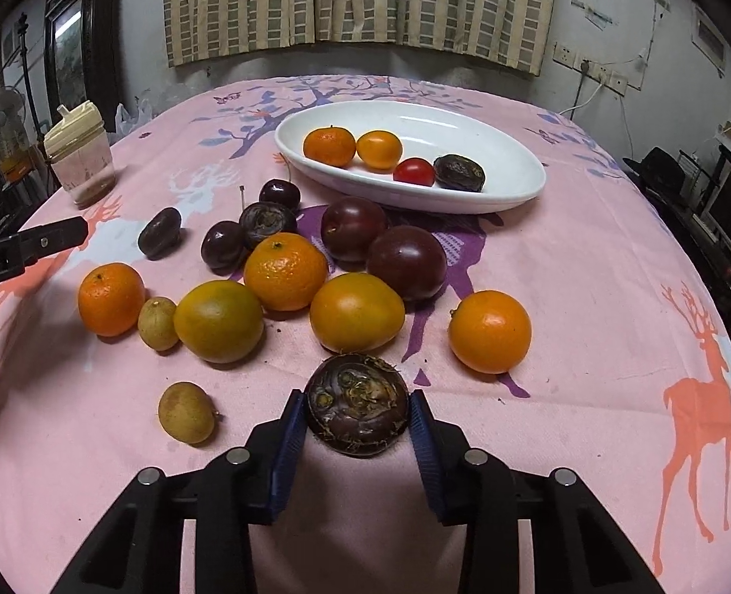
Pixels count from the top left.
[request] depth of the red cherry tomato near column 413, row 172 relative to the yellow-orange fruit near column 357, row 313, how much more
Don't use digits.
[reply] eight centimetres
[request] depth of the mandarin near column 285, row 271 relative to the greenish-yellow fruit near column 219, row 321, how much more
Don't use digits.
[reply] two centimetres
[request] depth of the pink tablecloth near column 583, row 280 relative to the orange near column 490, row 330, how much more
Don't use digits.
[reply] six centimetres
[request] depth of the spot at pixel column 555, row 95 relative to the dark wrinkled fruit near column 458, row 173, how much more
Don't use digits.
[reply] sixty centimetres
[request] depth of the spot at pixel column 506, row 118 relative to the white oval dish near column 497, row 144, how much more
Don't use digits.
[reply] sixteen centimetres
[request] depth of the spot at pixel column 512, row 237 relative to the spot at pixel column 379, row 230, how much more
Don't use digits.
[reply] four centimetres
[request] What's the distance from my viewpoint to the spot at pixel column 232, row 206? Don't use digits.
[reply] twenty-two centimetres
